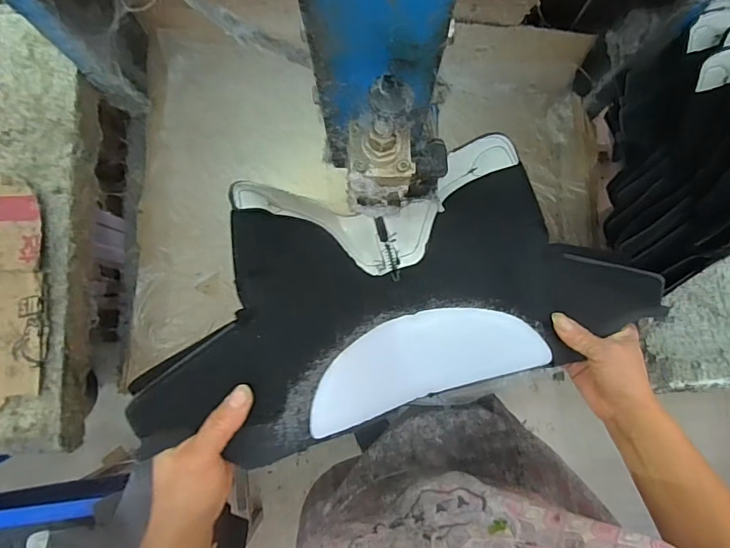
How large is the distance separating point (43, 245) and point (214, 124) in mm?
257

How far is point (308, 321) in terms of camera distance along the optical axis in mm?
370

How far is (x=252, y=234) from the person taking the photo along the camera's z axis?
14.64 inches

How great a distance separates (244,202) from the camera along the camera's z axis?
1.237 ft

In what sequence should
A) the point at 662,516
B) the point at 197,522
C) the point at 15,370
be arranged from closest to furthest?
the point at 197,522 < the point at 662,516 < the point at 15,370

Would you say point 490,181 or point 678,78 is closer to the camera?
point 490,181

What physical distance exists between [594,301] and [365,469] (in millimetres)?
374

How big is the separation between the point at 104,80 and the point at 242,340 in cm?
42.7

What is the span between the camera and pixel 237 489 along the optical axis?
3.560ft

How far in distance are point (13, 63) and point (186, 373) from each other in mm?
500

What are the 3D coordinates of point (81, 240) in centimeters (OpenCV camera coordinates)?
(-32.6, -3.9, 56.0)

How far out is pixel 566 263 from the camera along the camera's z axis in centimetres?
39.5

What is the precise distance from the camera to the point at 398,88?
19.7cm

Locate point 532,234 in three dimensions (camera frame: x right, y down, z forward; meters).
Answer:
(0.153, -0.036, 0.400)

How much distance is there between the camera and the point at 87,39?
1.690 ft

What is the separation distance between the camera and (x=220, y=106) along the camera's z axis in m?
0.653

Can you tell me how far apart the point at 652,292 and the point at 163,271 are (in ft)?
1.890

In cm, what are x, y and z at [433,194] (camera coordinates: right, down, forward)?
(5.1, -5.8, 32.6)

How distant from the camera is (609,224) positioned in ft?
1.687

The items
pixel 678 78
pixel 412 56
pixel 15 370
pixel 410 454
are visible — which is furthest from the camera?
pixel 410 454

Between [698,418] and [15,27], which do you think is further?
[698,418]

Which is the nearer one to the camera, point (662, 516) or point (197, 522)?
point (197, 522)

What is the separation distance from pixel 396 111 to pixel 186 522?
285mm
